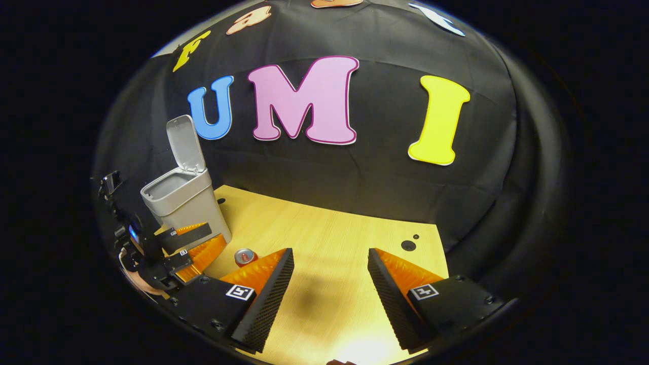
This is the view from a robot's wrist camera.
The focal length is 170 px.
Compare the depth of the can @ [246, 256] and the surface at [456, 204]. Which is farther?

surface at [456, 204]

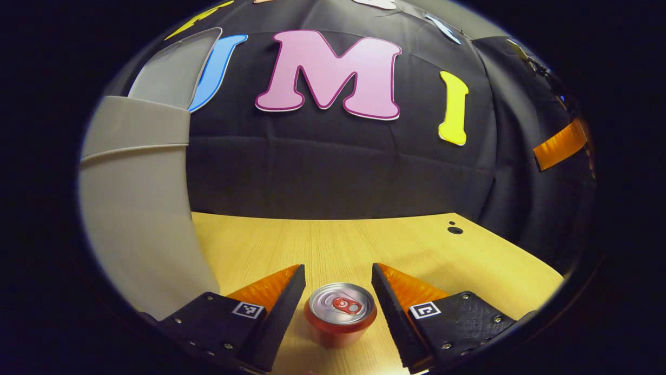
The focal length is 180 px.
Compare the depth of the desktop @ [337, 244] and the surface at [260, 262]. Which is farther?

desktop @ [337, 244]

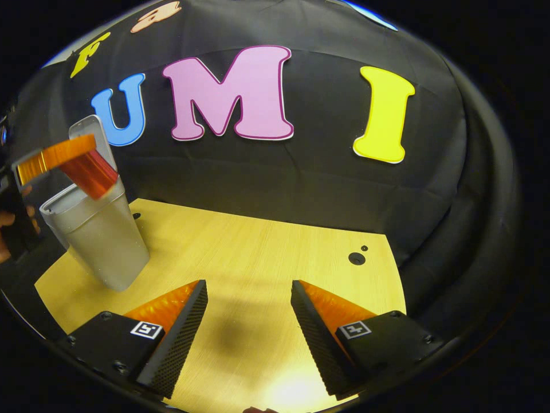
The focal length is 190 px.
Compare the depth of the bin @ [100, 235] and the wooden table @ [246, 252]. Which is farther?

wooden table

